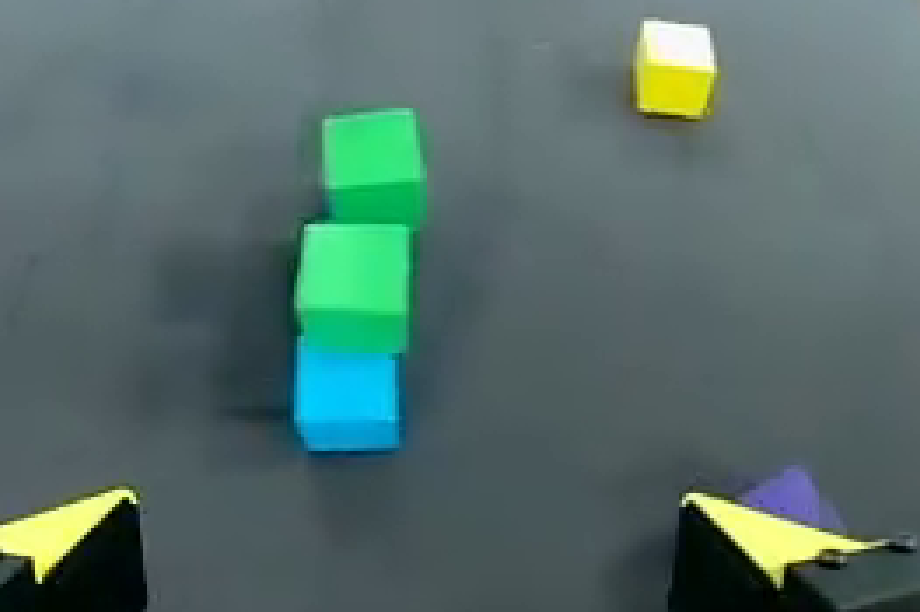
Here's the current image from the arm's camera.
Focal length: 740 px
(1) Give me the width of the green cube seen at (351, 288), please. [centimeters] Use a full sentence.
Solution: The breadth of the green cube seen at (351, 288) is about 3.2 cm.
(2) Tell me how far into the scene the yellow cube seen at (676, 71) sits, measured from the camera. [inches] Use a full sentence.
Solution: The depth of the yellow cube seen at (676, 71) is 11.8 in.
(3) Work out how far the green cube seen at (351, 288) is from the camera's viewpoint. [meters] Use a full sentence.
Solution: The camera is separated from the green cube seen at (351, 288) by 0.210 m.
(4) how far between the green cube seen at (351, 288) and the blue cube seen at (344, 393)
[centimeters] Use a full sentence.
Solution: In the real scene, the green cube seen at (351, 288) and the blue cube seen at (344, 393) are separated by 3.5 cm, point to point.
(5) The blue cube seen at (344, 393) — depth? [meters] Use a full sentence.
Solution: From the viewpoint of this photo, the blue cube seen at (344, 393) is 0.221 m away.
